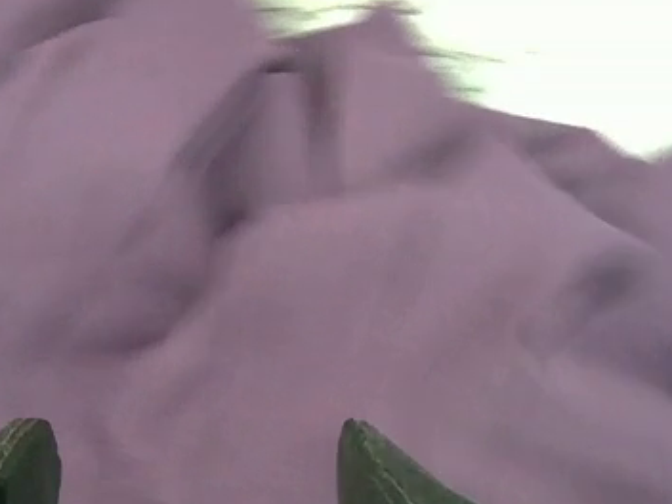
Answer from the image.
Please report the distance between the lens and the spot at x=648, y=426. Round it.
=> ~0.26 m
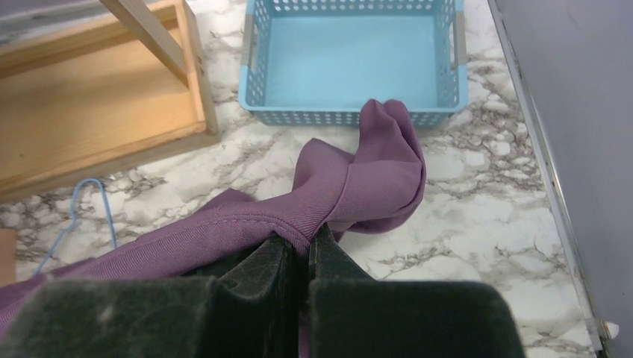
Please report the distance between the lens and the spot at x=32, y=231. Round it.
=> ~0.50 m
